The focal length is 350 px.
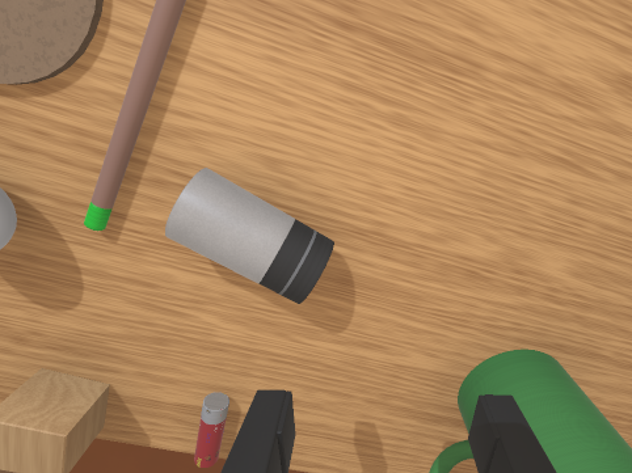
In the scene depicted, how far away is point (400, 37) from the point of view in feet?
0.466

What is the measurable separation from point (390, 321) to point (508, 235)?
76mm

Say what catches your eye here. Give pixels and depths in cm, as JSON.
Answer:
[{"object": "mug", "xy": [580, 465], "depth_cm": 11.6}, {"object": "block", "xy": [45, 425], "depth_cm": 18.2}, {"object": "pen", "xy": [143, 79], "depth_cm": 15.0}, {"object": "battery", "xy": [248, 236], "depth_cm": 14.1}]

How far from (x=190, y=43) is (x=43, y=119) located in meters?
0.070

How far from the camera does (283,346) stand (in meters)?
0.195

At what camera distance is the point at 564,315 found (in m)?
0.173

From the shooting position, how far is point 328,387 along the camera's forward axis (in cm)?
20.2

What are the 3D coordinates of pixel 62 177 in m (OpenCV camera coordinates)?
(-0.108, -0.023, 0.174)

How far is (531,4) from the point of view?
0.437 feet

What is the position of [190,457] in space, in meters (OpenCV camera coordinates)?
(-0.195, 0.368, 0.564)

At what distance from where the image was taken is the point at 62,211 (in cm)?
17.9

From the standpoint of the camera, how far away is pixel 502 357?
18.1 cm

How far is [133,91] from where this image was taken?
0.151 m
